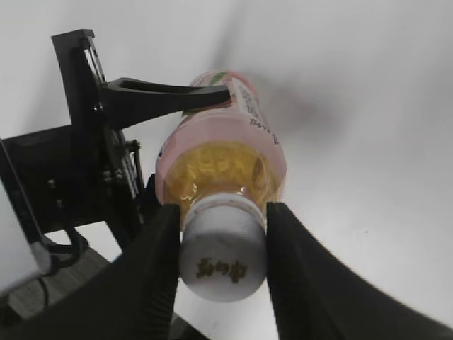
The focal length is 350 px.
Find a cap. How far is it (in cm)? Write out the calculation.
Pixel: (222, 253)
Edges: (222, 193), (222, 302)
Size in the image = 302 - 193 = 109 px
Real size ~ 3.5 cm
Distance from the camera = focal length * real size / size in the image = 350 * 3.5 / 109 = 11.2 cm
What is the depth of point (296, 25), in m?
0.325
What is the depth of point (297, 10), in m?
0.325
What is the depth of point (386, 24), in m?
0.294
